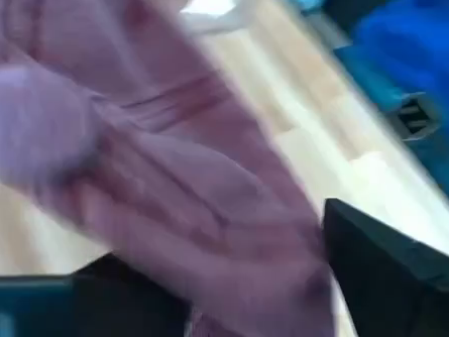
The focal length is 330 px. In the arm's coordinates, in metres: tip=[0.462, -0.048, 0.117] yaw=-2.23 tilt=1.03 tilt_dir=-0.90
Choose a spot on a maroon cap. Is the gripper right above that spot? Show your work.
Maroon cap: pixel (149, 176)
Going straight down, the gripper lands at: (189, 295)
Error right in the picture ≈ -0.042 m
Error up in the picture ≈ 0.003 m
Picture right, in the arm's axes = (cos(yaw), sin(yaw)) = (cos(-2.23), sin(-2.23)) = (-0.612, -0.790)
Picture up, in the arm's axes = (-sin(yaw), cos(yaw)) = (0.790, -0.612)
Move = error right × picture right + error up × picture up = -0.042 × (-0.612, -0.790) + 0.003 × (0.790, -0.612) = (0.028, 0.031) m
New position = tip + move = (0.462, -0.048) + (0.028, 0.031) = (0.490, -0.017) m
Length of the move = √(0.028² + 0.031²) = 0.042 m
Lined up (within 0.02 m)? 0.042 ≥ 0.02, so no
